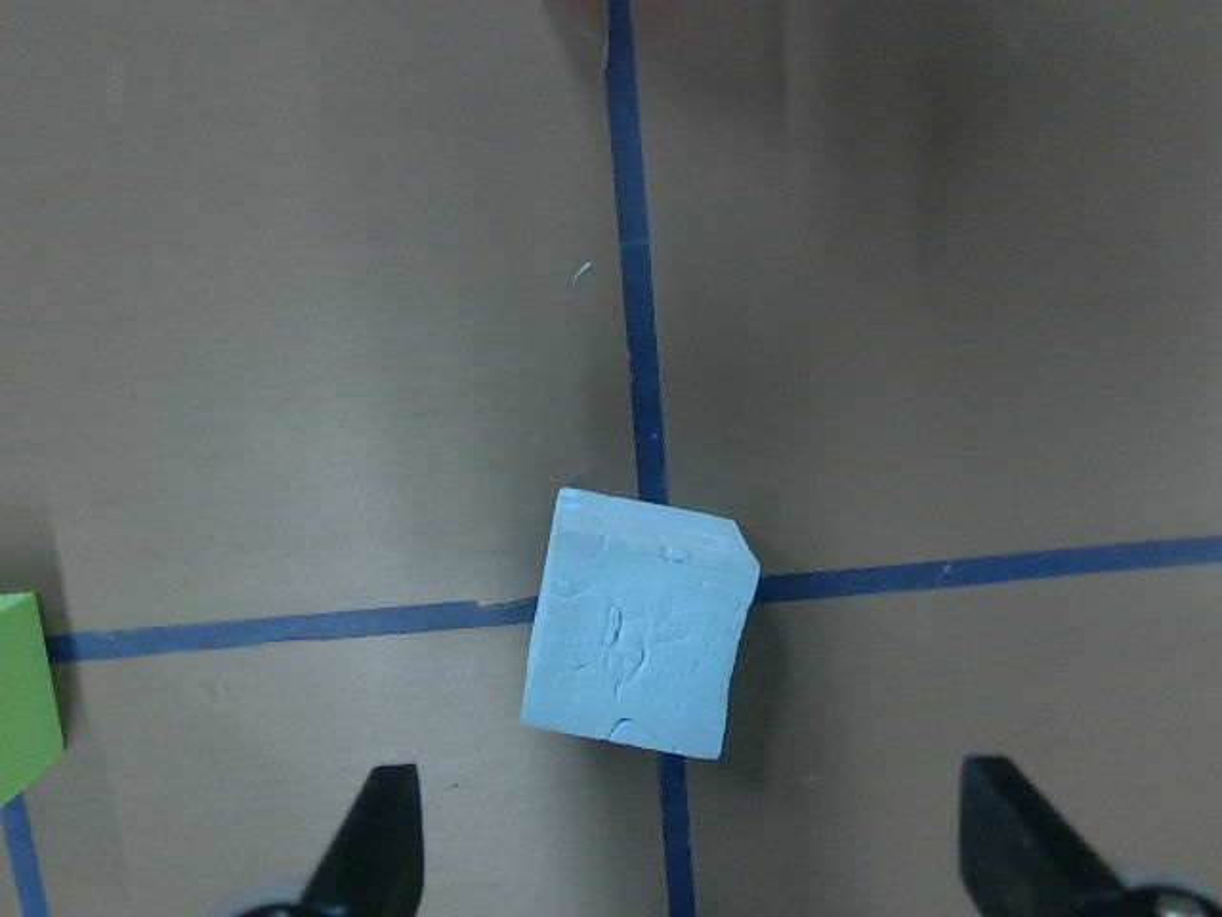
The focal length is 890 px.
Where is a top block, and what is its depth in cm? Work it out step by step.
Pixel: (646, 591)
Edges: (539, 605), (737, 642)
Span in pixels = sqrt((737 - 539)**2 + (642 - 605)**2) = 201 px
Actual span ~ 5.7 cm
Distance = focal length * actual span / span in pixels = 890 * 5.7 / 201 = 25.2 cm
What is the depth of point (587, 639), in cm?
25.0
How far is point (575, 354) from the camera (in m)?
0.29
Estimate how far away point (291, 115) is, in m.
0.28
